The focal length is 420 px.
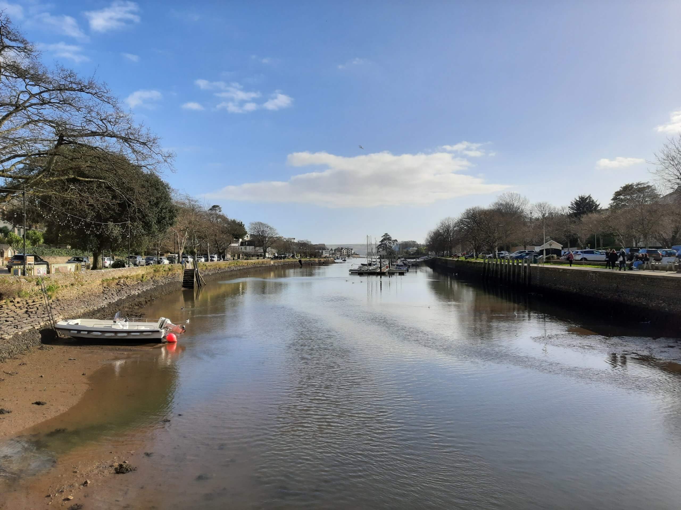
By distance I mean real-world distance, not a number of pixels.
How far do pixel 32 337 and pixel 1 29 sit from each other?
9.87 metres

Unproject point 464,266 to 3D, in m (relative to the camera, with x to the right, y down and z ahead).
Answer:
(20.64, 1.83, 69.31)

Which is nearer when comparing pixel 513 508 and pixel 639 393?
pixel 513 508

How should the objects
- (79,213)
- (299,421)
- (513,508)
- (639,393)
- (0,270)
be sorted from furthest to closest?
1. (0,270)
2. (79,213)
3. (639,393)
4. (299,421)
5. (513,508)

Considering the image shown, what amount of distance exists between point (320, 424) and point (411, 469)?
2414mm

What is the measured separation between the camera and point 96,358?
551 inches

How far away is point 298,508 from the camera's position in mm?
6039

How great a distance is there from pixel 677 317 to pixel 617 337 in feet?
11.3

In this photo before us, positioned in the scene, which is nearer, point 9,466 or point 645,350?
point 9,466

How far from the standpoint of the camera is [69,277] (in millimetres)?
20156

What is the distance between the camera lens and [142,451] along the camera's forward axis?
24.8ft

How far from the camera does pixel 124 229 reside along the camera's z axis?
97.1 ft

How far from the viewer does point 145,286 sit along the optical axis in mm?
33844

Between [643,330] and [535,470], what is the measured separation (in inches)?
600

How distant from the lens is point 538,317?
23.3 m

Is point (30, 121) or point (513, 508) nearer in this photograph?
point (513, 508)

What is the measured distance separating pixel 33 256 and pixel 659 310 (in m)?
39.8

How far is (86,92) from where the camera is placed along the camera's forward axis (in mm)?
13922

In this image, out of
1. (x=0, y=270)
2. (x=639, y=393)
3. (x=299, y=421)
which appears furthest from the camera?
(x=0, y=270)

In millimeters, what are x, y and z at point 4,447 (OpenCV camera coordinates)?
(-6049, 3466, 7512)

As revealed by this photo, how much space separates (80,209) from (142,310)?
8.12m

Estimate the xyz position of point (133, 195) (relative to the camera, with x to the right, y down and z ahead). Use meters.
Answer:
(-8.78, -2.52, 17.73)

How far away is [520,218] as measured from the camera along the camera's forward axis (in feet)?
237
